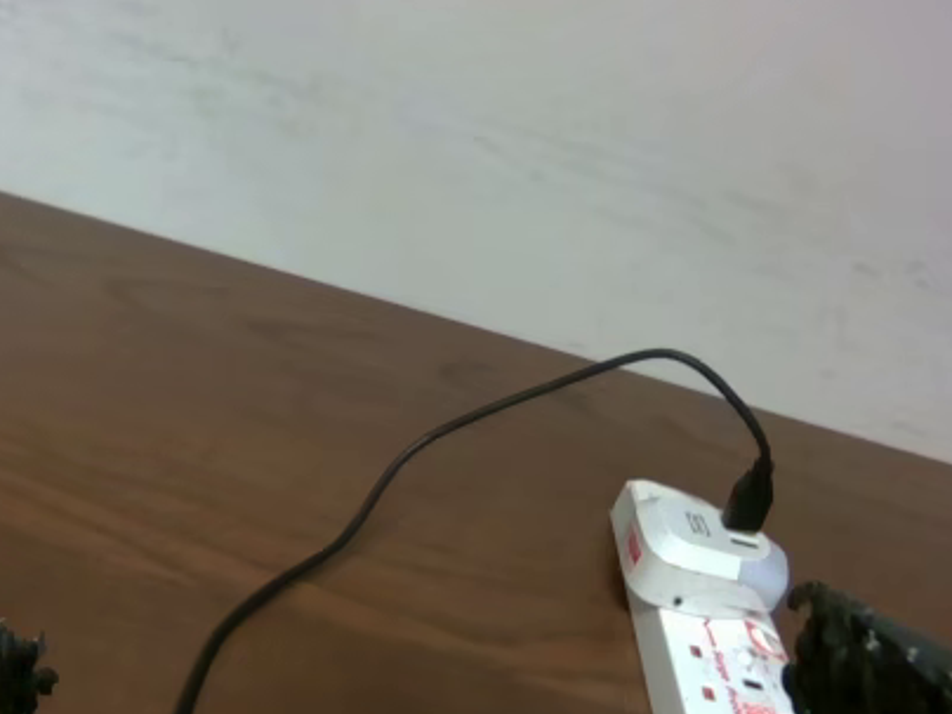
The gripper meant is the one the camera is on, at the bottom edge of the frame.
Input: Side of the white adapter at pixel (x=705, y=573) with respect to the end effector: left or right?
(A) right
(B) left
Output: (A)
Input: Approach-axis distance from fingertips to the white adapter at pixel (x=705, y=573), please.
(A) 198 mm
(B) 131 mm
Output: (A)
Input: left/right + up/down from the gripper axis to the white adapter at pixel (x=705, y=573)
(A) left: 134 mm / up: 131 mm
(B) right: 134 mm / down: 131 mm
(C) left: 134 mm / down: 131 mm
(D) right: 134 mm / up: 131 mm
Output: (B)
